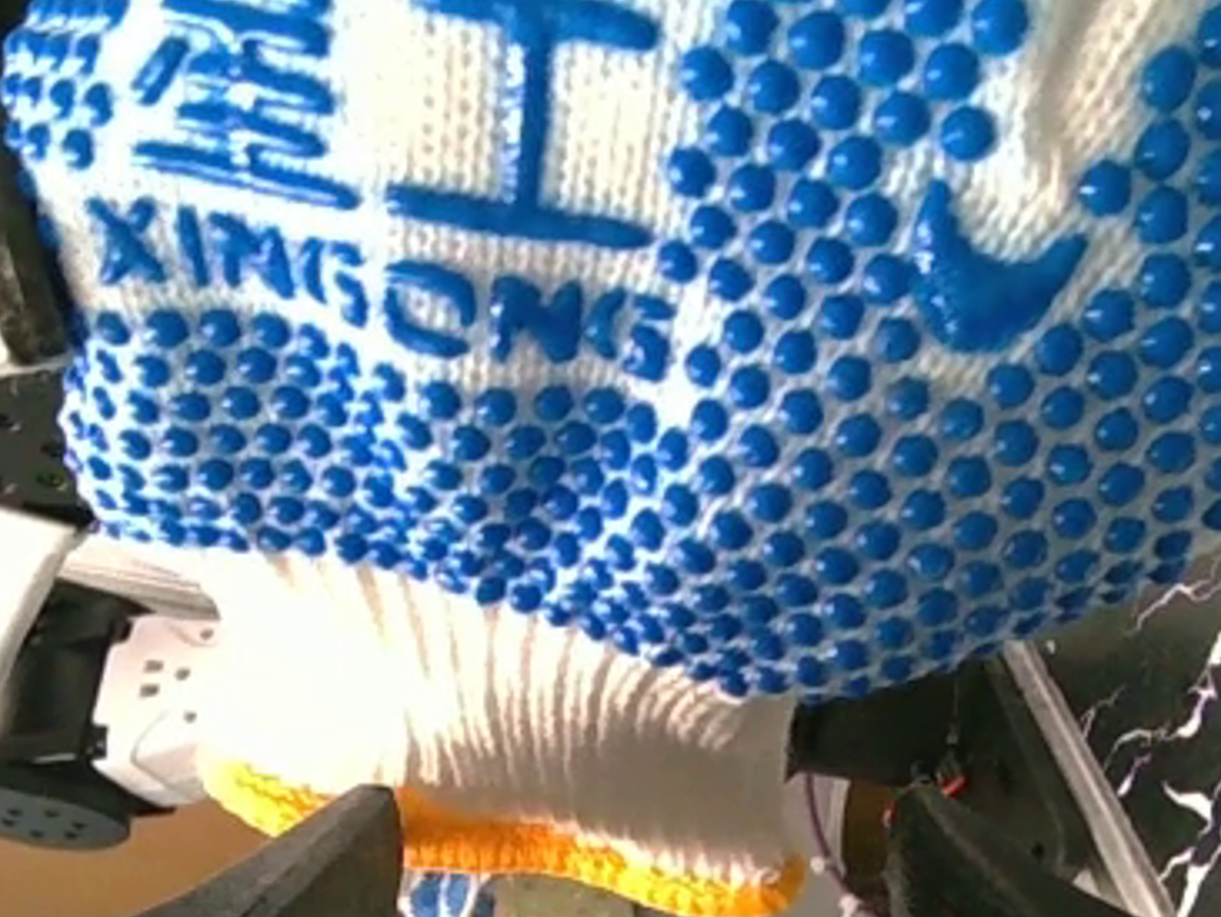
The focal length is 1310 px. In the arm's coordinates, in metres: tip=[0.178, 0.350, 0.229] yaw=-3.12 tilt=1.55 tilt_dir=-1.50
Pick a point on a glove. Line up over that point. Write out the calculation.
Glove: at (675, 285)
Where the gripper would land: (644, 813)
Gap right in the image ~ 0.072 m
Gap up in the image ~ -0.003 m
Image right, in the arm's axes = (cos(yaw), sin(yaw)) = (cos(-3.12), sin(-3.12)) = (-1.000, -0.022)
Image up, in the arm's axes = (-sin(yaw), cos(yaw)) = (0.022, -1.000)
Move = gap right * image right + gap up * image up = 0.072 * (-1.000, -0.022) + (-0.003) * (0.022, -1.000) = (-0.072, 0.001) m
Goal = tip + move = (0.178, 0.350) + (-0.072, 0.001) = (0.106, 0.351) m
Length of the move = sqrt((-0.072)**2 + 0.001**2) = 0.072 m
Lined up already (within 0.02 m)? 0.072 >= 0.02, so no
